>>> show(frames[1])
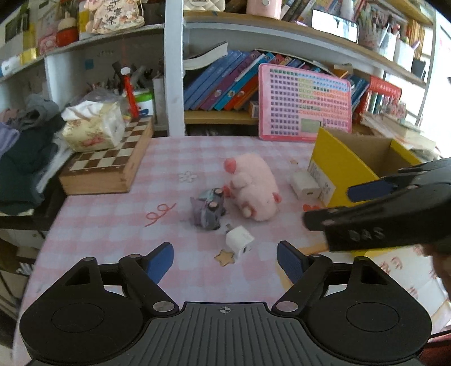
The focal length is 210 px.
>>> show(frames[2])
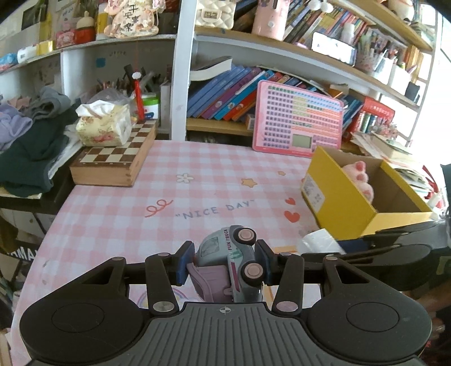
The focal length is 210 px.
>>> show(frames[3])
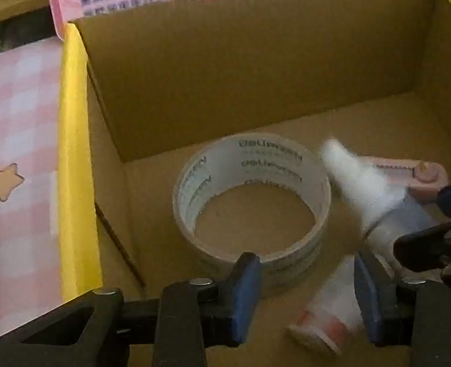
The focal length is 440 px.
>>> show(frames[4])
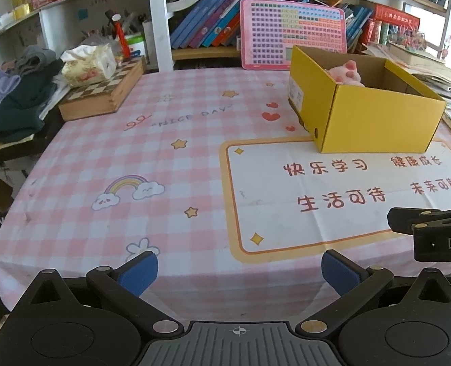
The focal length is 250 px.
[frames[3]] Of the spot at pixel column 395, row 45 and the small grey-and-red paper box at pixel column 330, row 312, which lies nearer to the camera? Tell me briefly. The closer one is the small grey-and-red paper box at pixel column 330, row 312.
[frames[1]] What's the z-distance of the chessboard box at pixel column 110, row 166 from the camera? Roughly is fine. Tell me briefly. It's roughly 13 inches from the lens.
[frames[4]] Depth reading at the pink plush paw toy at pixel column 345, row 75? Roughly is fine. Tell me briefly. Estimated at 17 inches.
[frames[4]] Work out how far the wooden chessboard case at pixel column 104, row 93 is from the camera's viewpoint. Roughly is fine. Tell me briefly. 19 inches, roughly.
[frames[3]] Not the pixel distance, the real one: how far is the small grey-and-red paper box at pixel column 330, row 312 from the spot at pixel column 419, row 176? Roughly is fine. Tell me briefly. My estimate is 4 inches.
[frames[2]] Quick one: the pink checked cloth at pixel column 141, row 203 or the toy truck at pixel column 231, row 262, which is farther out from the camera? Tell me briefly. The pink checked cloth is deeper.
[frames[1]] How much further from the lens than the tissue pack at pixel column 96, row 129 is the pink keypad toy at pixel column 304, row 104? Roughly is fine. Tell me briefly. Roughly 8 inches farther from the camera.
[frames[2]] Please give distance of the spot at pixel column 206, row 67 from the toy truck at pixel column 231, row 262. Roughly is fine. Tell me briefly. Looks like 22 inches.
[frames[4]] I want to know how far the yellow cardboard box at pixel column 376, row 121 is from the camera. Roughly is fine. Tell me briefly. Its depth is about 13 inches.
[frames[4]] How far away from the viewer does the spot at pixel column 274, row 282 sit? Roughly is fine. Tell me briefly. I'd say 10 inches.
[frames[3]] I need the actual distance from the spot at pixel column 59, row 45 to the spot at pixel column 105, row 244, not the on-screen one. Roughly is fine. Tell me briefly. Approximately 12 inches.
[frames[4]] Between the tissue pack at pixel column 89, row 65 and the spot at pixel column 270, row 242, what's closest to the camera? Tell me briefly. The spot at pixel column 270, row 242, I think.
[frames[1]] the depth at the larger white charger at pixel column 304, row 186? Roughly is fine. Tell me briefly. Estimated at 14 inches.
